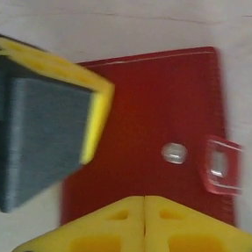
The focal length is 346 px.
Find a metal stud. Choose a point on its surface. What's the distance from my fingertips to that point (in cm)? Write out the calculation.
Where the fingertips would meet: pixel (144, 215), depth: about 9.3 cm
Metal stud: pixel (171, 153), depth: about 17.2 cm
Ahead = object depth - fingertip depth = 17.2 - 9.3 = 7.9 cm
Right of the fingertips: about 1.5 cm
Down from the fingertips: about -0.1 cm
Total distance = sqrt(ahead^2 + right^2 + down^2) = sqrt(7.9^2 + 1.5^2 + (-0.1)^2) = 8.0 cm
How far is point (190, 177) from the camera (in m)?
0.17
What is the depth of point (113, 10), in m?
0.20
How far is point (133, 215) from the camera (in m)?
0.08
